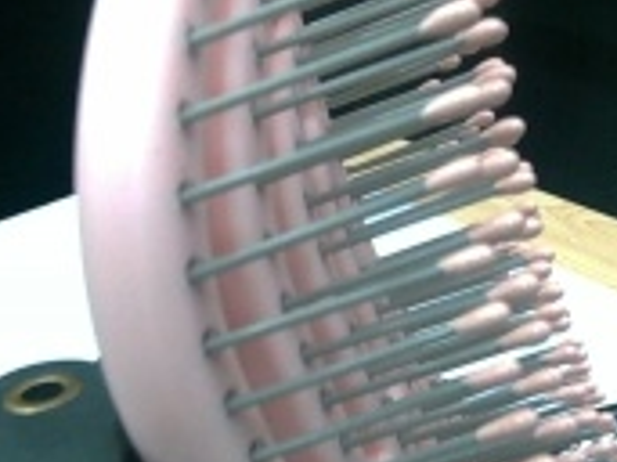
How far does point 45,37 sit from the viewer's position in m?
1.14

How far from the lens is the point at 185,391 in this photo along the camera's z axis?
63 mm

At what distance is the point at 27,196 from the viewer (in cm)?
121.4

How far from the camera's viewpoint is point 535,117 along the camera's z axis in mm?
1635

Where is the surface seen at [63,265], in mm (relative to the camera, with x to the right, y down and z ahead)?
(-123, 17, 431)

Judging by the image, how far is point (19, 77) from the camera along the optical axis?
1138 millimetres

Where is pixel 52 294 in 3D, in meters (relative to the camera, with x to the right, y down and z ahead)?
(-0.121, 0.030, 0.407)

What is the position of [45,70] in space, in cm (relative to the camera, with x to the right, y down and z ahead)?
(-35.9, -22.5, 115.6)

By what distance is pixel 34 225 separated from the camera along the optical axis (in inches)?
18.53

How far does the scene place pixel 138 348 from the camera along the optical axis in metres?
0.06

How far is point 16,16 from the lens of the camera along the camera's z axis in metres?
1.10

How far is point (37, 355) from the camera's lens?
0.37m
